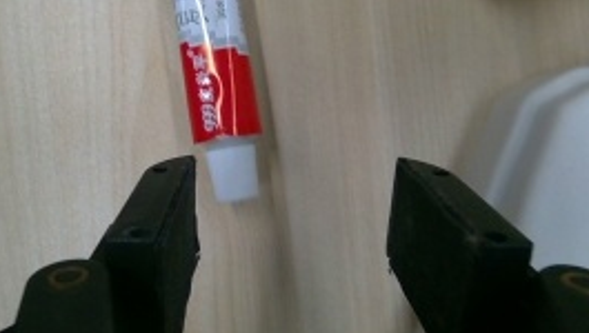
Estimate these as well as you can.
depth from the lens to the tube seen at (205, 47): 136 mm.
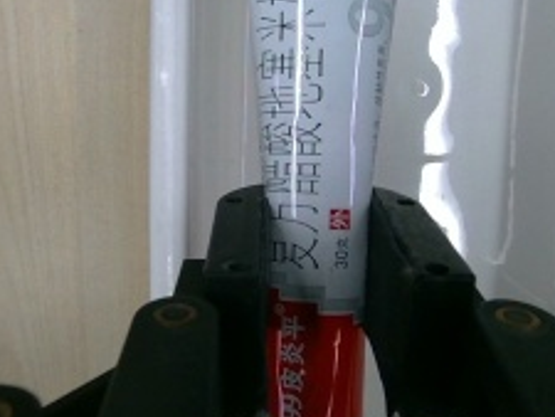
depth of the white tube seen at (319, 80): 83 mm.
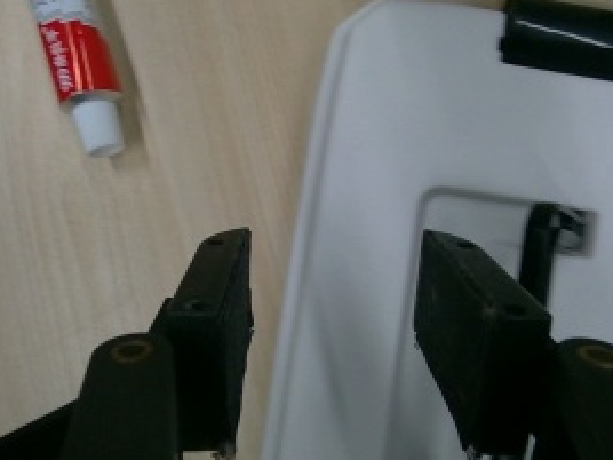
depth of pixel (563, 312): 166 mm.
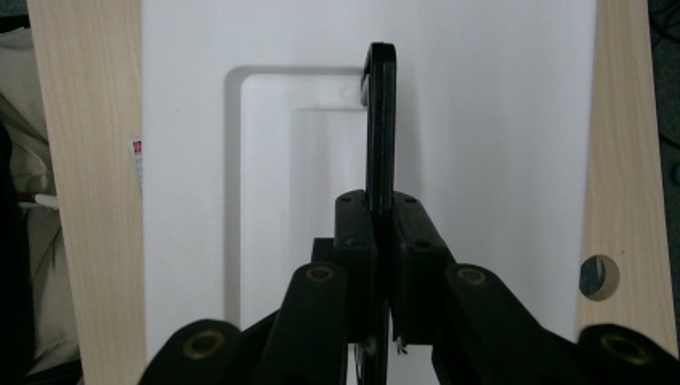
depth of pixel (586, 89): 170 mm.
